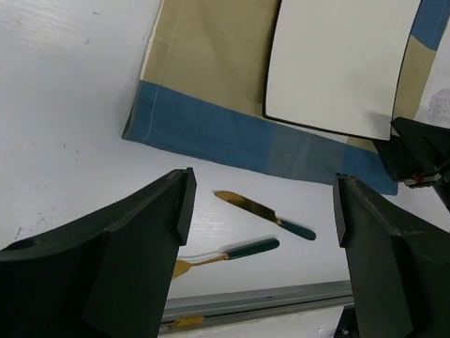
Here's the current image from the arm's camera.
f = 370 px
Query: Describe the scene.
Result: Two slim tools with dark green handles lie on a white surface between a pair of black gripper fingers. Above them is a tan and blue cloth with a flat white board-like object on it. A black object sits at the right, and a metal strip runs along the bottom.
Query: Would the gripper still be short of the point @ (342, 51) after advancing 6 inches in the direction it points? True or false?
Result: True
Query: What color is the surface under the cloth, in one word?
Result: White
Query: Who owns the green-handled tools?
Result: I can't tell from the photo who owns them.
